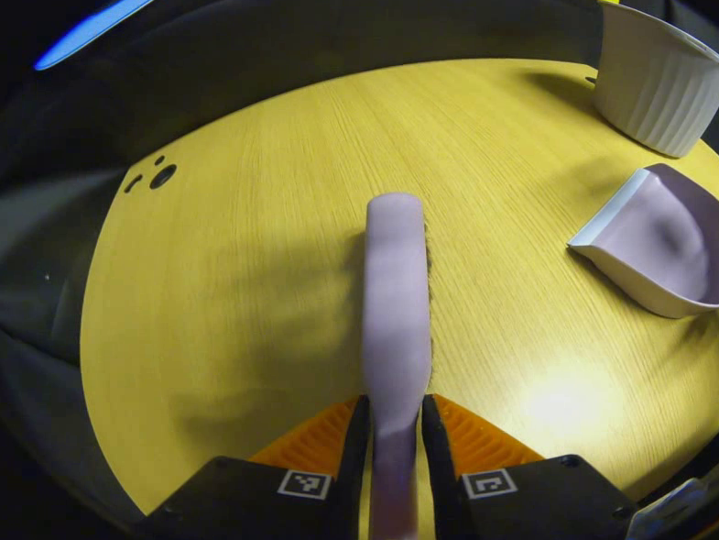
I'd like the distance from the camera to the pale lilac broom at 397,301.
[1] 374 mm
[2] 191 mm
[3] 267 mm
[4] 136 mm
4
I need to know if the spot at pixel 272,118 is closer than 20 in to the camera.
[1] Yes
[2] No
1
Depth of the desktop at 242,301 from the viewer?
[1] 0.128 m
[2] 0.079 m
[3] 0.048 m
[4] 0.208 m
4
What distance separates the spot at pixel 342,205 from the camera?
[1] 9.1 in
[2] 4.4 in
1
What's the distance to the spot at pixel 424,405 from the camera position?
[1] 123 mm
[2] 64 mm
1
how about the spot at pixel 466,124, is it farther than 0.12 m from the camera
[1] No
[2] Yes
2
